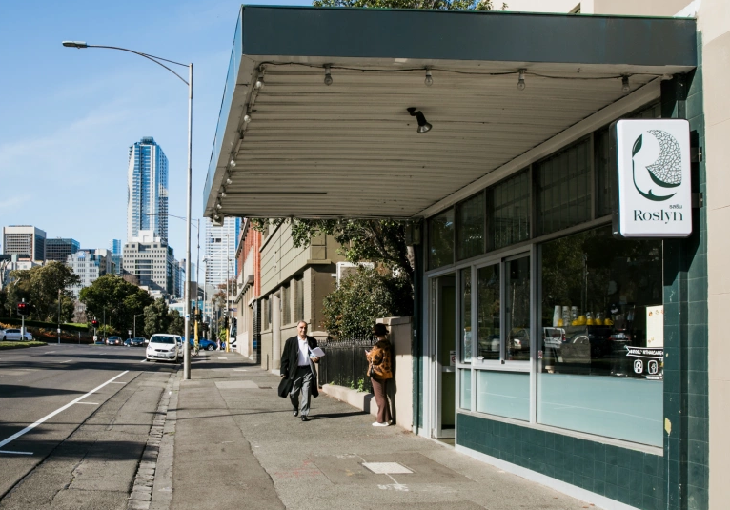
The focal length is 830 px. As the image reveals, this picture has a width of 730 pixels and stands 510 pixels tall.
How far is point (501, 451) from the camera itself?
9.51 meters

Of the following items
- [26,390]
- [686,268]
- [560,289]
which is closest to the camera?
[686,268]

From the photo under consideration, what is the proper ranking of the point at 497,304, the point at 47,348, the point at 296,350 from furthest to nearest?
the point at 47,348 → the point at 296,350 → the point at 497,304

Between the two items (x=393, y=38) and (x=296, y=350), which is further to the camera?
(x=296, y=350)

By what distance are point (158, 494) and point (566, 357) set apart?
4231mm

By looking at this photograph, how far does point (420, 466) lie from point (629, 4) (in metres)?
7.11

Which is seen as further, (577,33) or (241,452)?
(241,452)

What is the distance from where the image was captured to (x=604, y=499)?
7219 mm

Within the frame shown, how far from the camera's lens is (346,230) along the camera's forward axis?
1931 centimetres

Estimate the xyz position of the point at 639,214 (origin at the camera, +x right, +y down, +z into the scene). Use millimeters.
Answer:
(2092, -304, 6282)

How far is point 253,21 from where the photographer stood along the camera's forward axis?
6235 millimetres

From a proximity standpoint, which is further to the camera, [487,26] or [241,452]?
[241,452]

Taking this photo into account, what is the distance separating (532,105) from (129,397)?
15155 mm

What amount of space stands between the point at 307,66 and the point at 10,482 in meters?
5.26

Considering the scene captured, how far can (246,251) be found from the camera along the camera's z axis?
5790cm

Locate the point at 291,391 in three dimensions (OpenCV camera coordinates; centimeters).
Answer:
(-131, 241, 1462)

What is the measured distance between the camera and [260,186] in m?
10.5

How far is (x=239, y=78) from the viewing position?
21.7 feet

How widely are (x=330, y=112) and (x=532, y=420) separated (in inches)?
153

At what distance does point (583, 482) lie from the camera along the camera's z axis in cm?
758

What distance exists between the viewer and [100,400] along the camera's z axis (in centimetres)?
1814

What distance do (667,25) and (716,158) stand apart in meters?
1.11

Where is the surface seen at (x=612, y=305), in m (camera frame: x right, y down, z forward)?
(2.21, 0.45, 7.37)
